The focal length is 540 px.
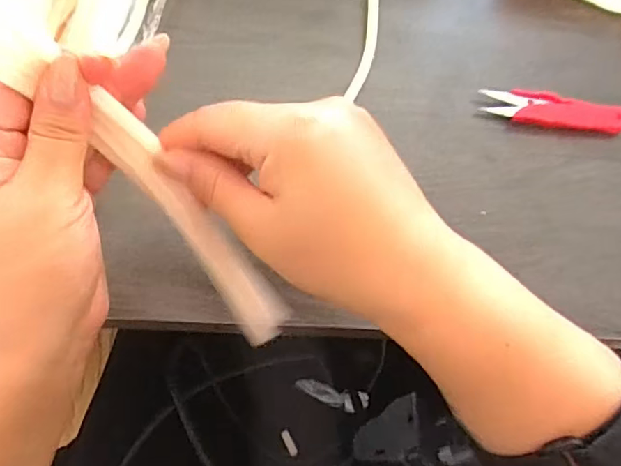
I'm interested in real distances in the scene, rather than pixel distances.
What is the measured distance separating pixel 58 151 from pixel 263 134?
7.9 centimetres

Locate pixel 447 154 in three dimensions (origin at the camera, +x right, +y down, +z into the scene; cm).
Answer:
(9.3, -5.3, 38.1)

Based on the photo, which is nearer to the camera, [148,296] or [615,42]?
[148,296]

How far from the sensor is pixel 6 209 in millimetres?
191

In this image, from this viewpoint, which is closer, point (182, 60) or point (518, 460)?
point (518, 460)

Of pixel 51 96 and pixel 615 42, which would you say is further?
pixel 615 42

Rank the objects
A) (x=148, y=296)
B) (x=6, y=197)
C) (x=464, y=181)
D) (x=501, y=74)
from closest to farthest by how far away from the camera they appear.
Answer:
(x=6, y=197) → (x=148, y=296) → (x=464, y=181) → (x=501, y=74)

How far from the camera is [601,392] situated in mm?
221

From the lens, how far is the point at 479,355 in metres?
0.210

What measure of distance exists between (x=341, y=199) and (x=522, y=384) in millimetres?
97

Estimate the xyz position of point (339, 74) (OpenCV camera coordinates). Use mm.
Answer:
(19, -112, 389)

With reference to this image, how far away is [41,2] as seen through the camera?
1.057ft

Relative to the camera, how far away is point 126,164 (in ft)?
0.767

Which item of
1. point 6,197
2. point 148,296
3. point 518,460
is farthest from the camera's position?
point 148,296

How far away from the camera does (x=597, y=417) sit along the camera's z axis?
0.713ft

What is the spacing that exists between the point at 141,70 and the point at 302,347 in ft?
1.171

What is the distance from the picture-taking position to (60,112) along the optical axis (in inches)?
8.09

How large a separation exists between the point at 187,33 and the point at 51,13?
9.3 cm

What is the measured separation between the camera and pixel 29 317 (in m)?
0.193

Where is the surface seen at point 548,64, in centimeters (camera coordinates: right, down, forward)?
(17.8, -12.7, 42.9)

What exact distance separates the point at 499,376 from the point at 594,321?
0.178 metres

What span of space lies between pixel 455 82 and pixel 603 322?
188mm

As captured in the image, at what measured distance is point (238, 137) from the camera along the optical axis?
21.2cm
